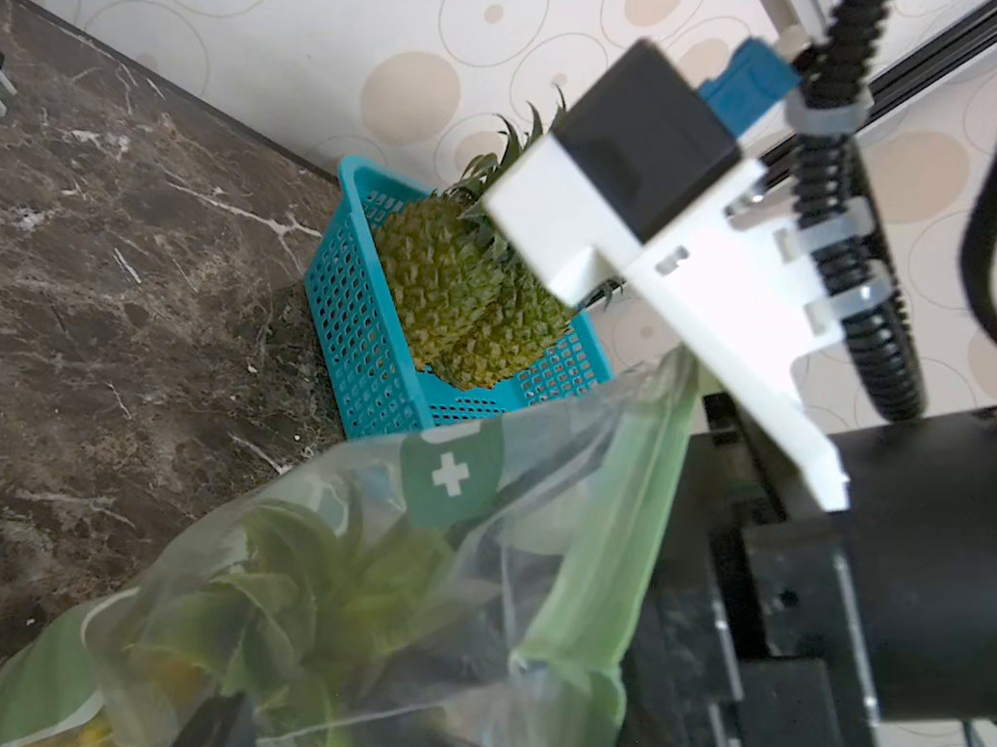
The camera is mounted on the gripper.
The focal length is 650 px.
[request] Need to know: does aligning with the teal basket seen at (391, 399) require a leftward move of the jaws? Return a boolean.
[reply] True
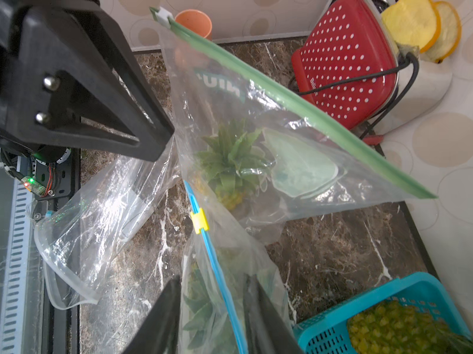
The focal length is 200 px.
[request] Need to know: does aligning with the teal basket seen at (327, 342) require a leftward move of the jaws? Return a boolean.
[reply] False
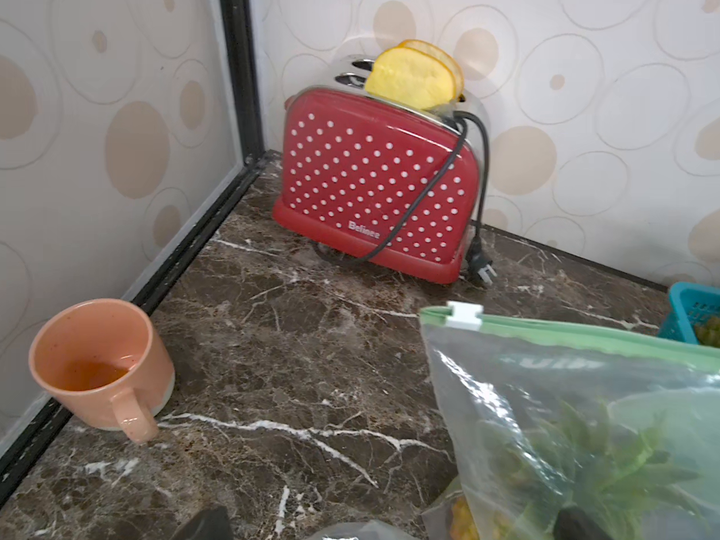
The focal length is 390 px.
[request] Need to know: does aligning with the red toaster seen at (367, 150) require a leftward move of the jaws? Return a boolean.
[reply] True
